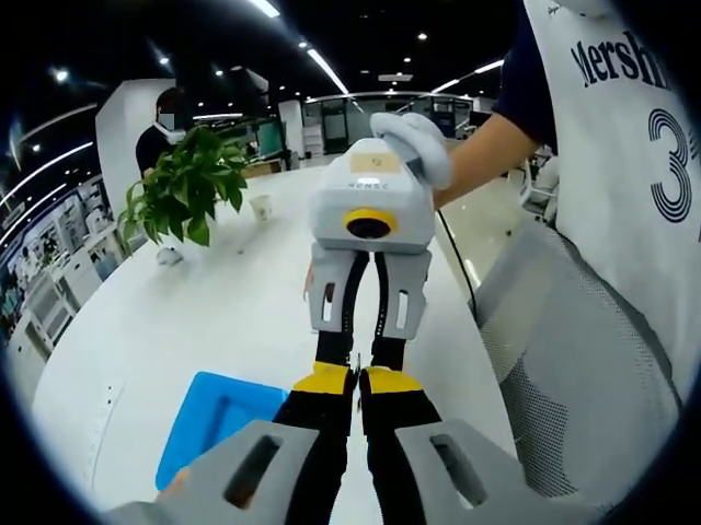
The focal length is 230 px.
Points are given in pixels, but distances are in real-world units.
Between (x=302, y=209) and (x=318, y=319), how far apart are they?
2.168 feet

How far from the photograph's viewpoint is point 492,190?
3.362 metres

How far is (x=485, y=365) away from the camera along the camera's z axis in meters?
0.233

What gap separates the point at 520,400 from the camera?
0.190 m

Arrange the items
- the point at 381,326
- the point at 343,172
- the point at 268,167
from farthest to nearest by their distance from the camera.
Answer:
the point at 268,167 → the point at 381,326 → the point at 343,172

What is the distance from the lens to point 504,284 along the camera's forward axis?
0.278 metres

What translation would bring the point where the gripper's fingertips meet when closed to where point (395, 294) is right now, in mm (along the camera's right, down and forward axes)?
(26, -36, 40)

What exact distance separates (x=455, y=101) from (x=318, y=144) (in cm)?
383.2

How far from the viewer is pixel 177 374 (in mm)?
243

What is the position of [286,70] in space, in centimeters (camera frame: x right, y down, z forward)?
(-136.4, -389.8, 331.3)

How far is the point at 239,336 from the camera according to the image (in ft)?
1.035

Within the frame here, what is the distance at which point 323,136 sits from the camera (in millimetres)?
5348

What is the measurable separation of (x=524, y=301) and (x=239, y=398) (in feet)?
1.247

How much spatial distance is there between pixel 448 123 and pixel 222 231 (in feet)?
19.076

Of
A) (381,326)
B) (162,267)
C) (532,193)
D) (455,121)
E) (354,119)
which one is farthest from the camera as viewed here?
(354,119)

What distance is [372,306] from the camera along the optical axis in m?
0.351

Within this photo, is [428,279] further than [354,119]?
No

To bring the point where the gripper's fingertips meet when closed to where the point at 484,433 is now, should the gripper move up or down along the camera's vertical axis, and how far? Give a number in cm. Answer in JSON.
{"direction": "down", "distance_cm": 12.3}

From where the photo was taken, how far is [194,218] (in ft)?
1.385

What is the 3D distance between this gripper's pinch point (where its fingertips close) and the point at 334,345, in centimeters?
3.9

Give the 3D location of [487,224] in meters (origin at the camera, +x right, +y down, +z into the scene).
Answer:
(1.523, -0.424, 2.270)

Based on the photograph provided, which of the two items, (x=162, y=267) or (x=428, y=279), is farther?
(x=162, y=267)

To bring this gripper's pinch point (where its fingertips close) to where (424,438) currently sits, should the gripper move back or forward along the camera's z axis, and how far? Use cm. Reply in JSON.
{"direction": "back", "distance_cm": 6.8}

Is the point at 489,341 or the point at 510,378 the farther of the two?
the point at 489,341

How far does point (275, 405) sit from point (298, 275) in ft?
0.897

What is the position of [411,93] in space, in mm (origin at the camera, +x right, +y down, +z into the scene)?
(1490, -4362, 4641)

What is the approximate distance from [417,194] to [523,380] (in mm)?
275
